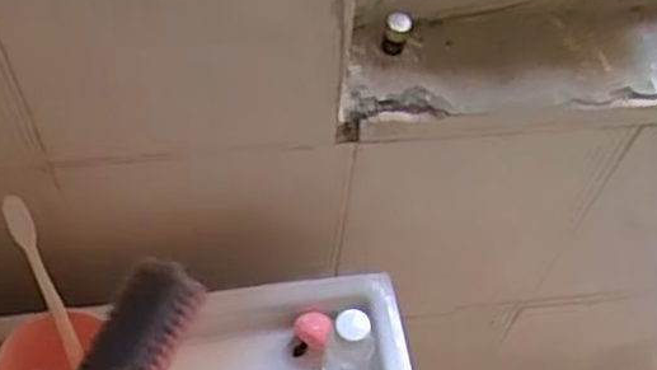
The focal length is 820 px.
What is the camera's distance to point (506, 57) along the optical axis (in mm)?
562

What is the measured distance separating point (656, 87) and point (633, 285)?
0.795 m

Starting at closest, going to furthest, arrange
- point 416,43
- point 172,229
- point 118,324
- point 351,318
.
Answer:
point 118,324
point 351,318
point 416,43
point 172,229

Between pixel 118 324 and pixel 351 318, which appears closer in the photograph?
pixel 118 324

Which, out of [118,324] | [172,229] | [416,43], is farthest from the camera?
[172,229]

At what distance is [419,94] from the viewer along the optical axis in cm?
53.9

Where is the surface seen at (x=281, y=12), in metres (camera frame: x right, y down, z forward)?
(-0.033, -0.118, 0.567)

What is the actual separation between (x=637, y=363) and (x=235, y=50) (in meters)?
0.985

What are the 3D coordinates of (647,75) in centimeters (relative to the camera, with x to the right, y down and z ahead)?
(21.5, -7.3, 56.4)

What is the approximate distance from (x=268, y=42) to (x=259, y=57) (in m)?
0.012

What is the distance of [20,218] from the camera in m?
0.483

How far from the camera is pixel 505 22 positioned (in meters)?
0.573

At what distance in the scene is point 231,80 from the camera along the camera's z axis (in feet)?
1.906

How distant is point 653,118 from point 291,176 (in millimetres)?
252

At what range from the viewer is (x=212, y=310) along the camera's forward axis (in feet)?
1.883

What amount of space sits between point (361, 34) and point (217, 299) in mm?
209

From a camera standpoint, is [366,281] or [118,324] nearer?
[118,324]

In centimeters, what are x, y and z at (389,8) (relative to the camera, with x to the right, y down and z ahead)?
(4.0, -11.5, 54.5)

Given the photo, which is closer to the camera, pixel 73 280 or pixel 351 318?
pixel 351 318

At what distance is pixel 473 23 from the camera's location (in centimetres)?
56.8

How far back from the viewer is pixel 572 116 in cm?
55.2

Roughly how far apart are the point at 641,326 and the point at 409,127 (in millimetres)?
912

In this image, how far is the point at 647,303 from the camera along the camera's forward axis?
128.9 centimetres
